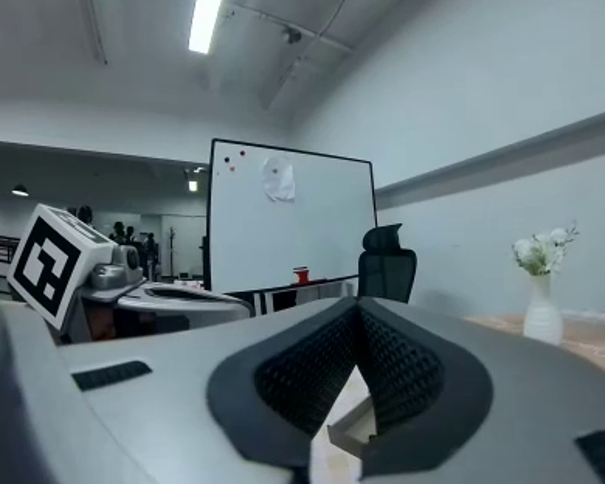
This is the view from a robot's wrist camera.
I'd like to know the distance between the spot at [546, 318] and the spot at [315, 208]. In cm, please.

They're about 135.8 centimetres apart.

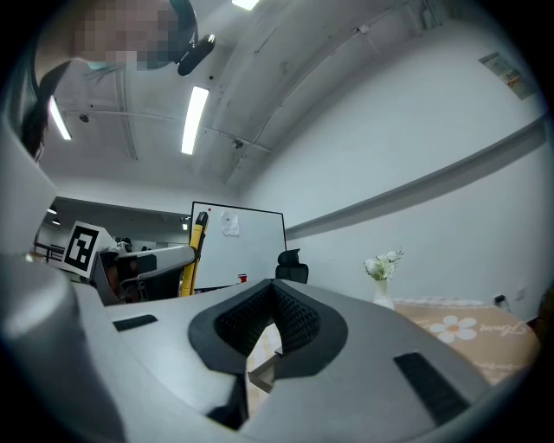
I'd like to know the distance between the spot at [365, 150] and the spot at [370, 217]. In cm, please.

They're about 64.4 centimetres apart.

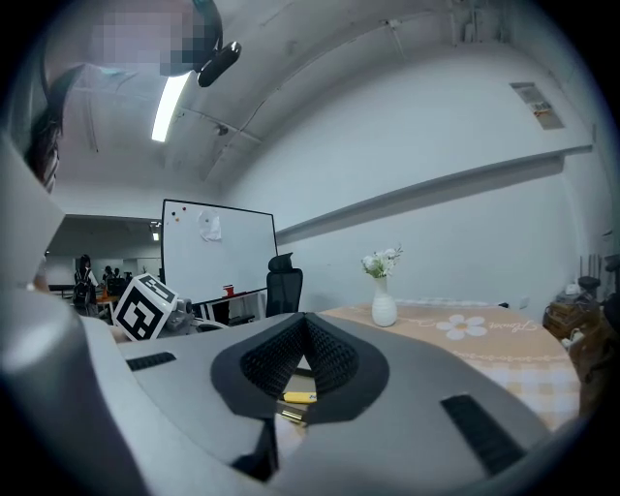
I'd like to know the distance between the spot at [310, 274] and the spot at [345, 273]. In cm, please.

They're about 43.6 centimetres apart.

